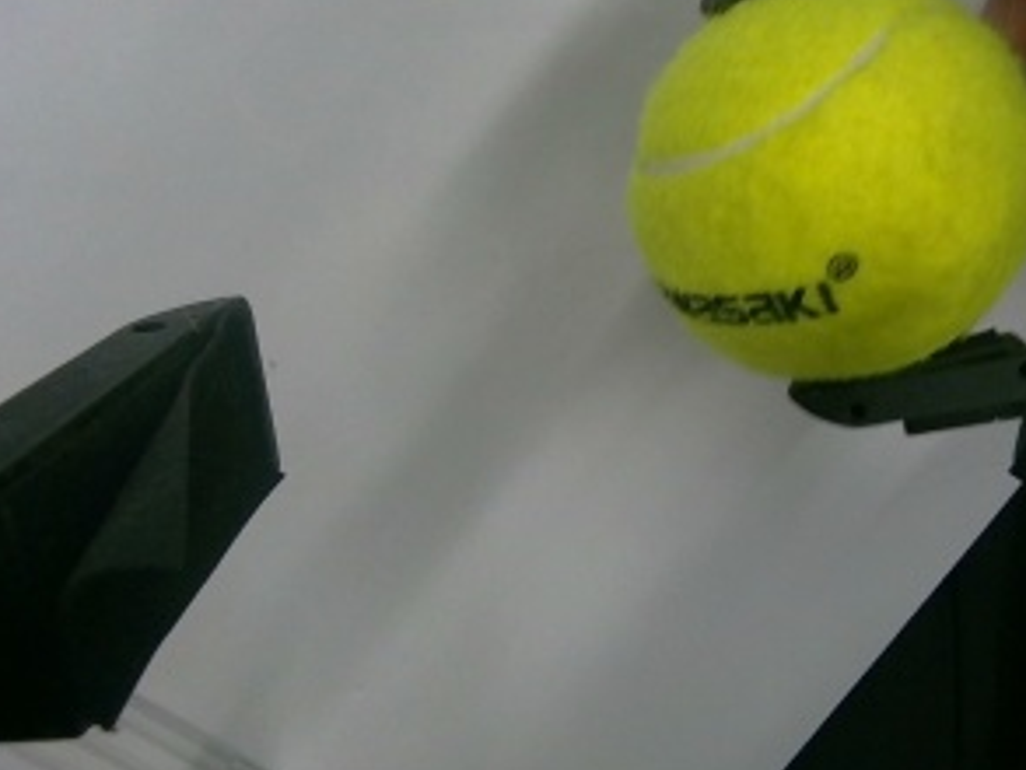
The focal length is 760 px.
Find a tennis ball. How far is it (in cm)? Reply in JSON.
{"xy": [842, 173], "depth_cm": 10.0}
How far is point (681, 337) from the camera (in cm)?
20.0
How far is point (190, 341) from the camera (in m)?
0.07
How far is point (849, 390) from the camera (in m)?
0.13
